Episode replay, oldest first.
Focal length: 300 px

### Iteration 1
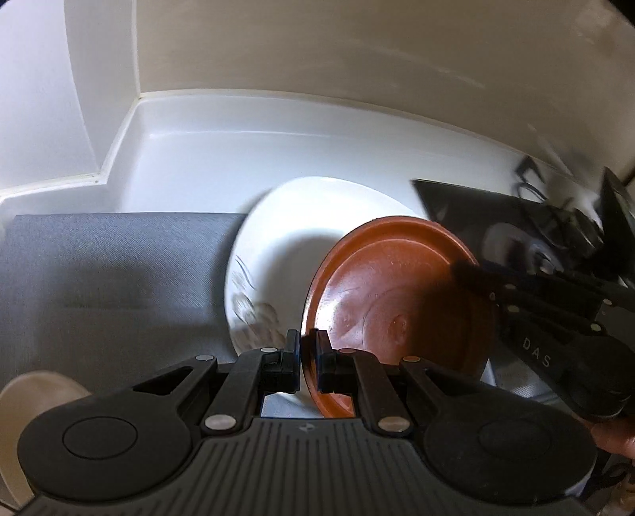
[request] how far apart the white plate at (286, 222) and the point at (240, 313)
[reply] 9.0 centimetres

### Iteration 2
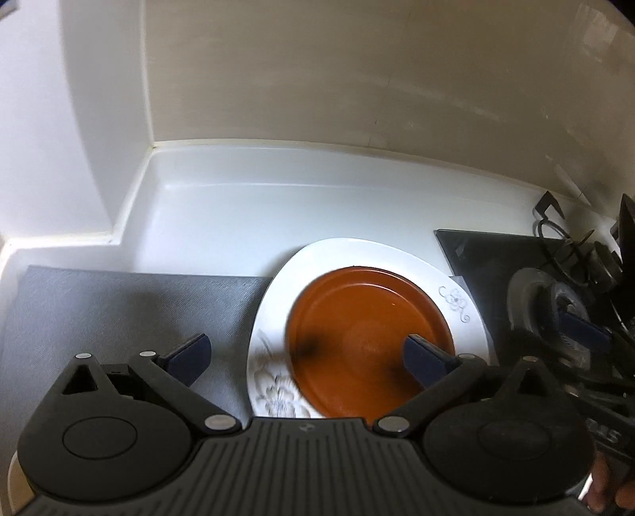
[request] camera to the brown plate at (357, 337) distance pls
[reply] 23.2 centimetres
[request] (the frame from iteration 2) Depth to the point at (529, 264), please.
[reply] 36.0 centimetres
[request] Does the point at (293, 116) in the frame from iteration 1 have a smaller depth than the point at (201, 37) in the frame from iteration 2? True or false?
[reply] False
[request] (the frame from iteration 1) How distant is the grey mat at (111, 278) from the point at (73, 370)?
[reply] 8.4 centimetres
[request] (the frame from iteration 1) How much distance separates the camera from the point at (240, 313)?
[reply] 19.6 centimetres
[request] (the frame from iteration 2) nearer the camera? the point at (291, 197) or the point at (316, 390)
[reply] The point at (316, 390)
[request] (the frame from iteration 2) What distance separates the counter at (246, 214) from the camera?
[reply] 32.3 centimetres
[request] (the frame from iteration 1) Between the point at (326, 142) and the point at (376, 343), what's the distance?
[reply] 29.2 centimetres
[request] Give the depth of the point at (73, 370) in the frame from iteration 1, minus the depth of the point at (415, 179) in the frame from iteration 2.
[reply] -22.3 centimetres
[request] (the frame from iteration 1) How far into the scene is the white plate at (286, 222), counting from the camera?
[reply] 24.5 centimetres
